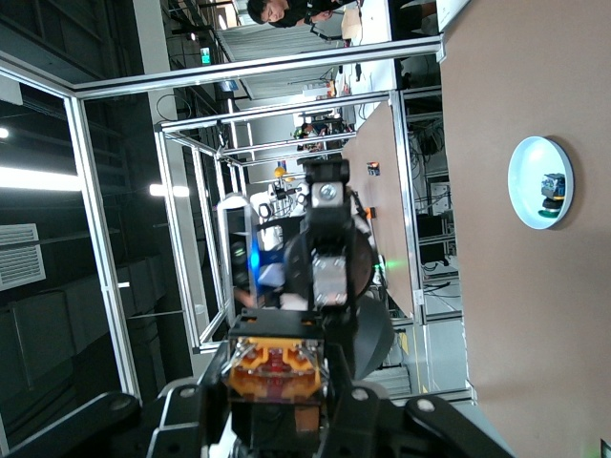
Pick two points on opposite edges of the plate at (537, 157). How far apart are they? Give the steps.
Actual size ≈ 17.8 cm
Opposite edges: (540, 136), (540, 228)
Apparent size = 228 - 136 = 92 px
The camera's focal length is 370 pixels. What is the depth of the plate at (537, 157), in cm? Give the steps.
Distance = focal length · actual size / apparent size = 370 · 17.8 / 92 = 71.6 cm
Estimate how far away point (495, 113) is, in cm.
87.5
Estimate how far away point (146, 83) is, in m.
1.15
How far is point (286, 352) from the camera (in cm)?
13.5
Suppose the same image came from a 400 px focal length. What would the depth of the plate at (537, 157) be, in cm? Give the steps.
Distance = focal length · actual size / apparent size = 400 · 17.8 / 92 = 77.4 cm
